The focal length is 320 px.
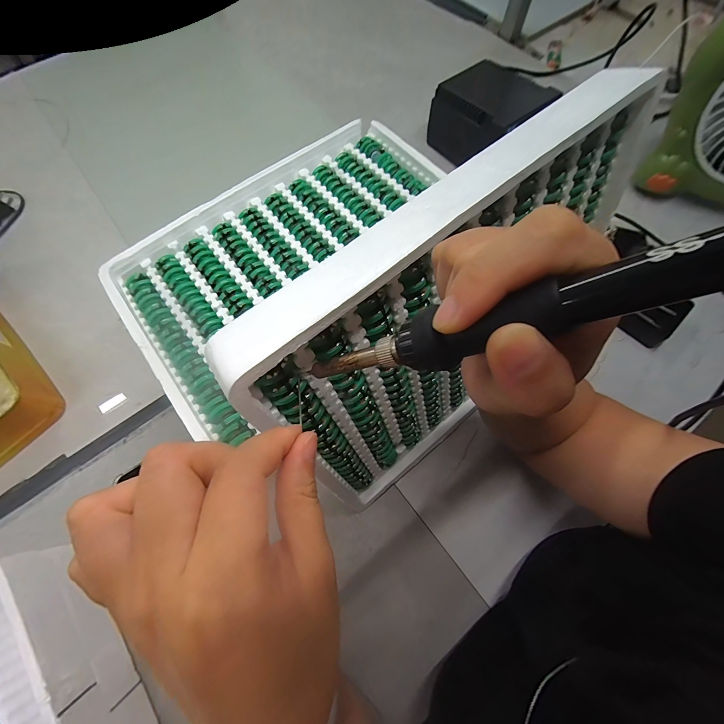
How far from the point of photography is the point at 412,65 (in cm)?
60.3

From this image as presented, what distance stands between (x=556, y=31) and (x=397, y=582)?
1017mm

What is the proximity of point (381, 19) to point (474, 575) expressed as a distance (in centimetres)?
100.3

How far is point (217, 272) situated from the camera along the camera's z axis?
1.043 feet

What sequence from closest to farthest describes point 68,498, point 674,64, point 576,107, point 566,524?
point 576,107 → point 566,524 → point 68,498 → point 674,64

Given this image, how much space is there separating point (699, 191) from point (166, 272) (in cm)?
77.6

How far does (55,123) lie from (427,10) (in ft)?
2.476

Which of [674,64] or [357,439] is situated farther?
[674,64]

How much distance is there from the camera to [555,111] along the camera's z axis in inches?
7.64

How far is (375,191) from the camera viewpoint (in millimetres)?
351

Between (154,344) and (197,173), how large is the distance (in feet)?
1.397

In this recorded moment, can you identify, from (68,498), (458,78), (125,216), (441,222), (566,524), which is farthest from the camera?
(125,216)

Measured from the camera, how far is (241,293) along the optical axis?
308mm

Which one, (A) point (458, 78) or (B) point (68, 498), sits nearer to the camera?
(B) point (68, 498)

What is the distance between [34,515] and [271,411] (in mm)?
374

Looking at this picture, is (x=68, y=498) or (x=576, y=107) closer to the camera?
(x=576, y=107)

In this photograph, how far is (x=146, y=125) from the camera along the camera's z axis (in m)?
0.602

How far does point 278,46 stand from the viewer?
2.230 ft

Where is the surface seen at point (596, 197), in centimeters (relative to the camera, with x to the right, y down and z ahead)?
(20.3, -14.2, 27.5)

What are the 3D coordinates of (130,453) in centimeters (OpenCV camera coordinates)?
(-26.6, 10.5, 36.6)

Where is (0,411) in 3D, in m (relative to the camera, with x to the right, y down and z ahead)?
(-0.380, 0.052, 0.335)

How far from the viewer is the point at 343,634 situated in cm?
29.4

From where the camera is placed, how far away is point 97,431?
38.0 cm
